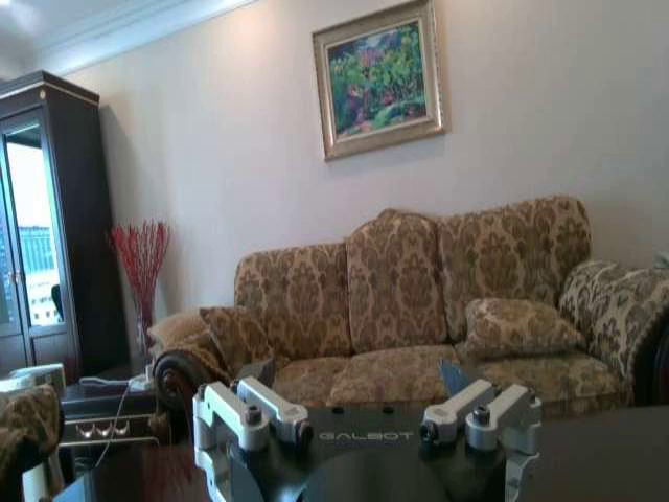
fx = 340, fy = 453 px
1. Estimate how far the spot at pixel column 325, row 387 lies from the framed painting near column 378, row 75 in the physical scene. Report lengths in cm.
roughly 152cm
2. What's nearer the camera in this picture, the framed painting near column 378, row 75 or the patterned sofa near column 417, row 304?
the patterned sofa
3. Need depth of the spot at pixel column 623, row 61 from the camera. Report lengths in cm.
roughly 190cm
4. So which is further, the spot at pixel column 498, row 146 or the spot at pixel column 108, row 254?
the spot at pixel column 108, row 254
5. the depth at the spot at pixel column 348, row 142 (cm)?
roughly 228cm
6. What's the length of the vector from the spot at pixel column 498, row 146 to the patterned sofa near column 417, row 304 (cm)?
roughly 91cm
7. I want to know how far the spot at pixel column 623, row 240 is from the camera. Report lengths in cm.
roughly 192cm
